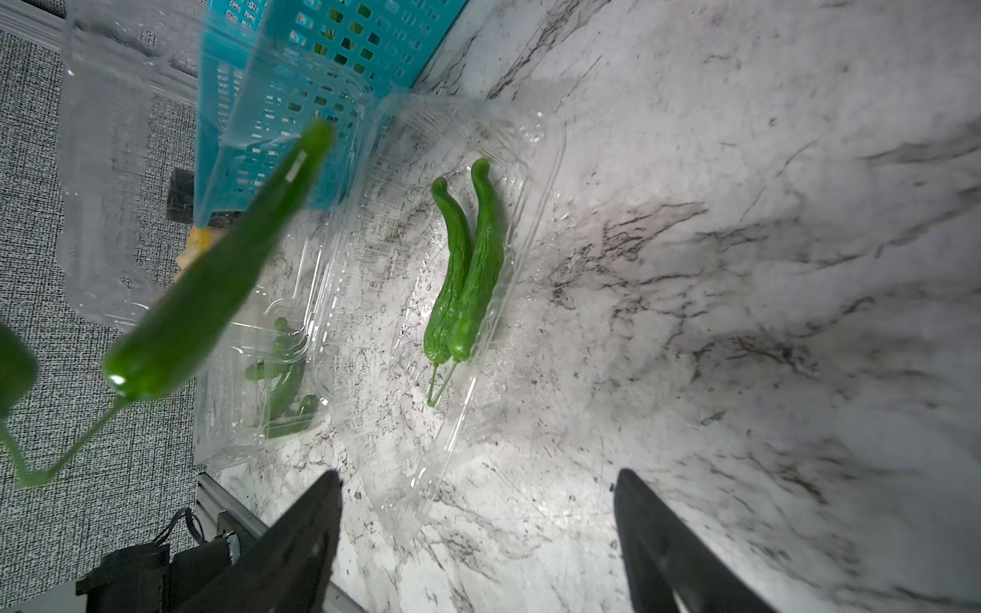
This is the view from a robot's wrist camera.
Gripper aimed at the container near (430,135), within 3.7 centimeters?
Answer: No.
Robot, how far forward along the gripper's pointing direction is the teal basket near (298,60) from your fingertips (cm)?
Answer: Roughly 18.4 centimeters.
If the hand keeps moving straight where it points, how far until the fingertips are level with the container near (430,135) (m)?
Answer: 0.212 meters.
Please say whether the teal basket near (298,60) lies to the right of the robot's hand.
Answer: No.
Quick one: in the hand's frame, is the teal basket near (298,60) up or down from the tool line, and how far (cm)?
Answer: Up 11.5 centimeters.
